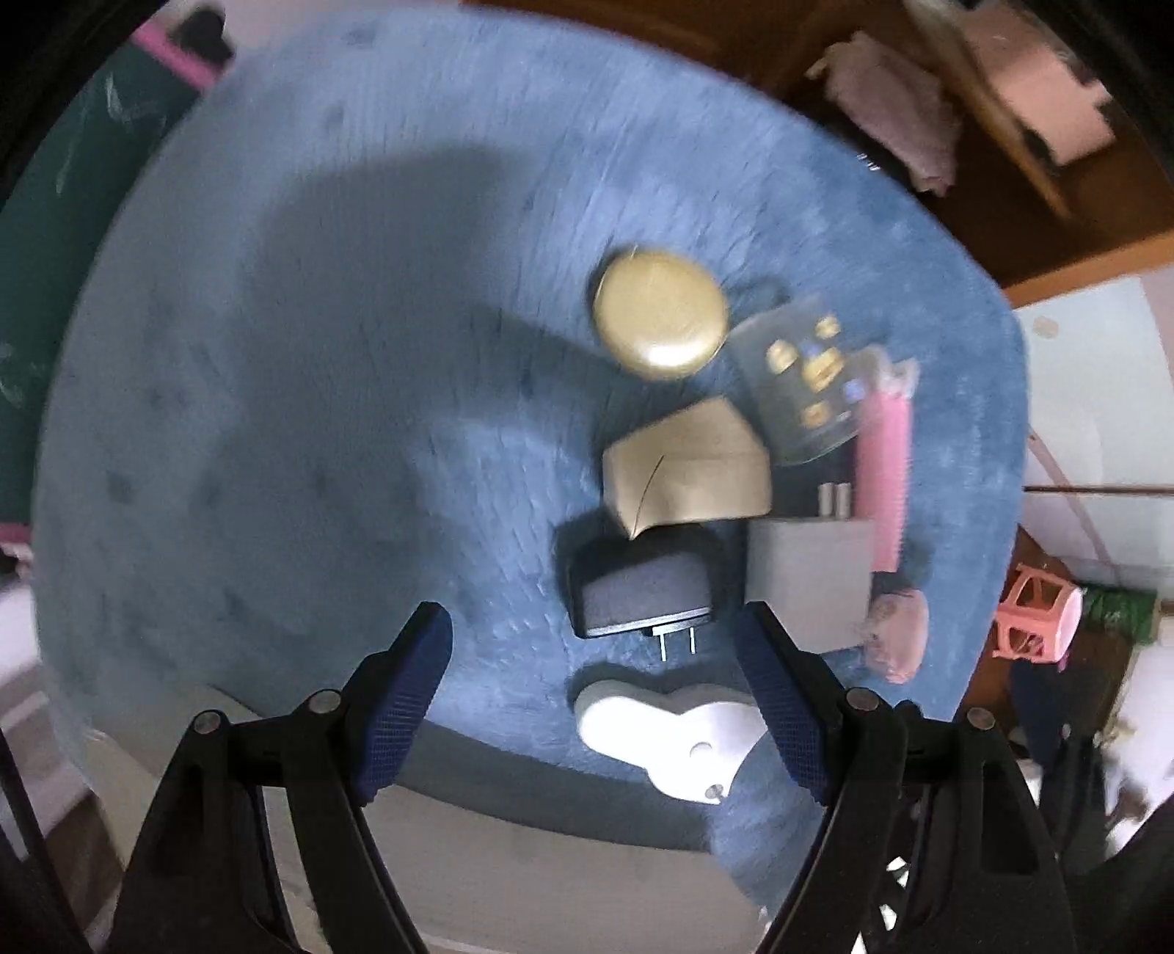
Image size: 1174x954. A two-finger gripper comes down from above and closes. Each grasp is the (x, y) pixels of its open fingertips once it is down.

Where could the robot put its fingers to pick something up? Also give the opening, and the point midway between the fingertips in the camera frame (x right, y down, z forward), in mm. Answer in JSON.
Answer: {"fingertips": [[765, 294], [798, 482]], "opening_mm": 84, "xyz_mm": [84, -46, 178]}

